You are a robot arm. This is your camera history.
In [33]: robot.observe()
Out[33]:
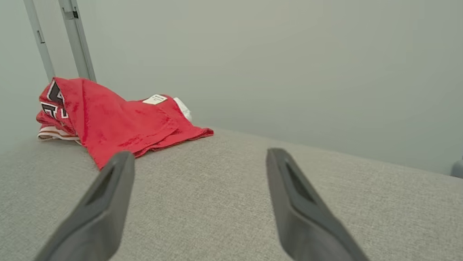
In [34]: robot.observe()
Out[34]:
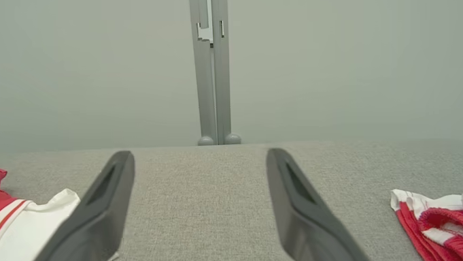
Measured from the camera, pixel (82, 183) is 39.3 centimetres away.
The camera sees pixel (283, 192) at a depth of 9.2 centimetres.
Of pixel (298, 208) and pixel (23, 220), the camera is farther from pixel (23, 220).
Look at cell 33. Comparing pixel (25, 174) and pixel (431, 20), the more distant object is pixel (431, 20).
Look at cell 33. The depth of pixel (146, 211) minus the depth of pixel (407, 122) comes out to -32.9 centimetres.
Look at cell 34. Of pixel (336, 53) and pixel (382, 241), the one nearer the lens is pixel (382, 241).
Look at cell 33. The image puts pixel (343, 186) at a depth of 35.2 centimetres.
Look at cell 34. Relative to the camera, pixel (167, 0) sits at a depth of 67.9 centimetres.
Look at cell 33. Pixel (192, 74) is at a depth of 83.5 centimetres.
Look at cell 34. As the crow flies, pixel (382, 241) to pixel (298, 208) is 26.5 centimetres.
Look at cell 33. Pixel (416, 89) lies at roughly 61.9 centimetres from the camera.
